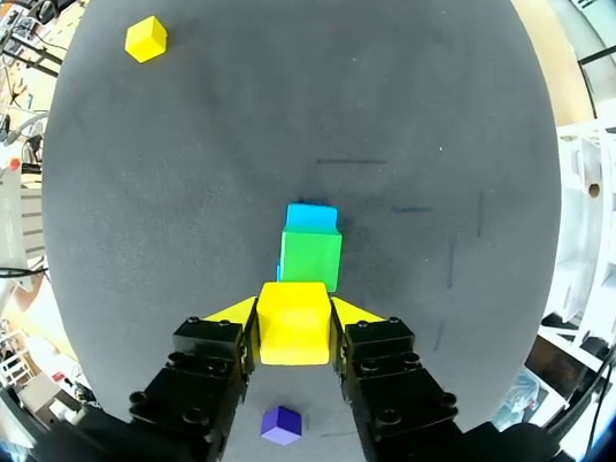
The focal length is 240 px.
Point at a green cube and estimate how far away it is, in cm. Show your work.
Position in the image: (309, 254)
Endpoints: (280, 256), (339, 261)
Size in pixels = sqrt((339 - 280)**2 + (261 - 256)**2) = 59 px
True size ~ 3.0 cm
Depth = focal length * true size / size in pixels = 240 * 3.0 / 59 = 12.2 cm
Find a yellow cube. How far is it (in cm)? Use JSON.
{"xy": [146, 43], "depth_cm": 14.1}
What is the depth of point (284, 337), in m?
0.087
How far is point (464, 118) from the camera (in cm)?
16.9
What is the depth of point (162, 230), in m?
0.175
